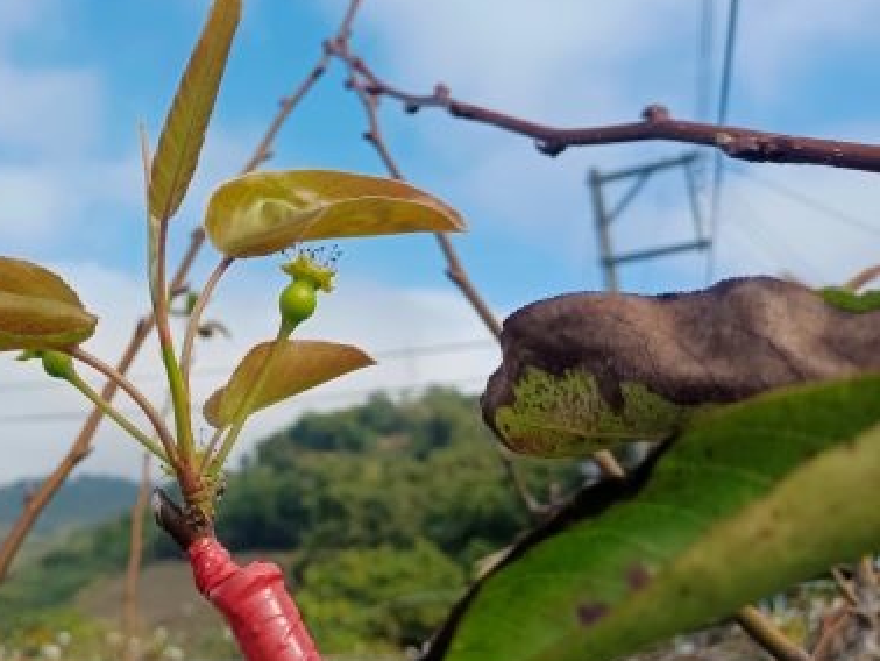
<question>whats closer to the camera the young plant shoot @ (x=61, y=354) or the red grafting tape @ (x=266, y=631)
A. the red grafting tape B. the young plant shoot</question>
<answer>A</answer>
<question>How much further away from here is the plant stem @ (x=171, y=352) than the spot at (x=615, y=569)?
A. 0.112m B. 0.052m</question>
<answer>A</answer>
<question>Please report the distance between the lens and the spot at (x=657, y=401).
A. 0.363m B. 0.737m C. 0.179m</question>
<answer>A</answer>
